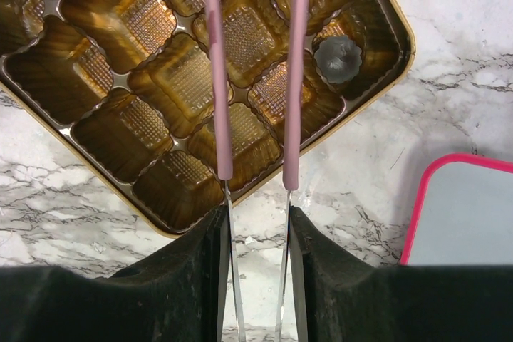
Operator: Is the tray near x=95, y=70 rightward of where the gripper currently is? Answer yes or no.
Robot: no
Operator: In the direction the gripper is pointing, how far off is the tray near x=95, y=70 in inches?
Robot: 3.8
